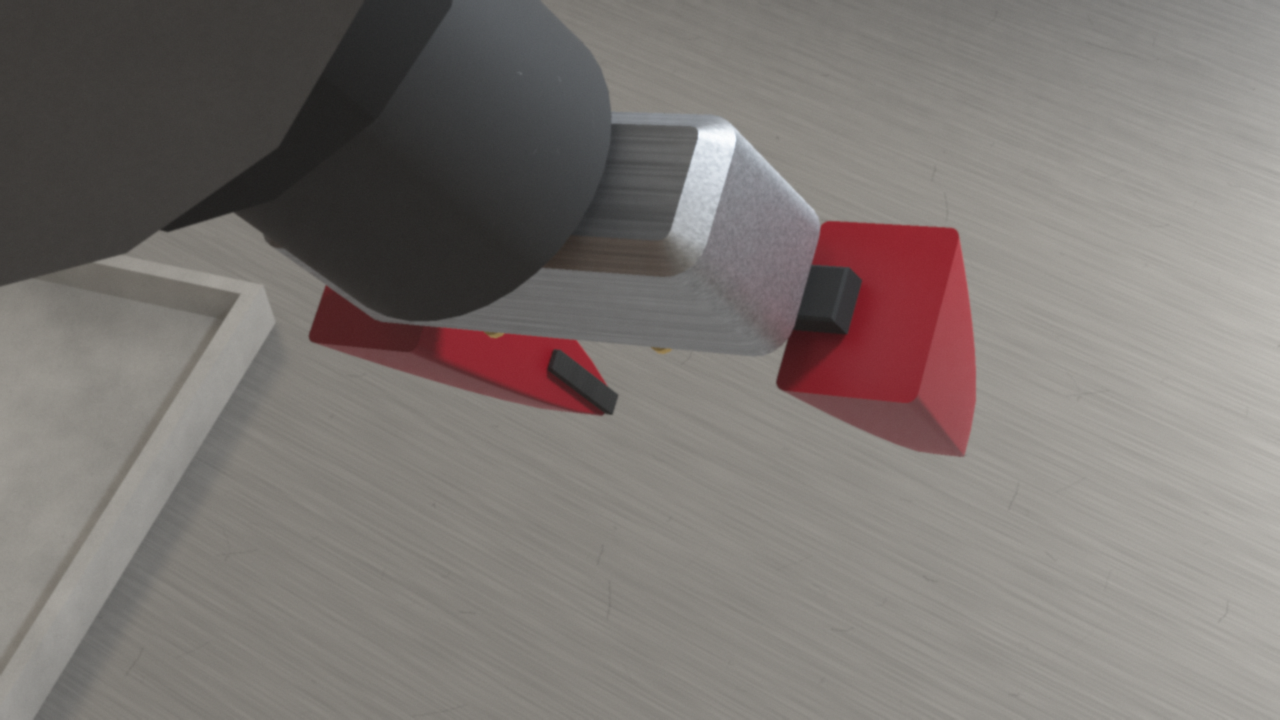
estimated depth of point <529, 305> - 15 in.
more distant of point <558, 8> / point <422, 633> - Point <558, 8>.
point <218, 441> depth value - 34 in.
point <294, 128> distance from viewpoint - 12 in.
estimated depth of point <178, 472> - 34 in.
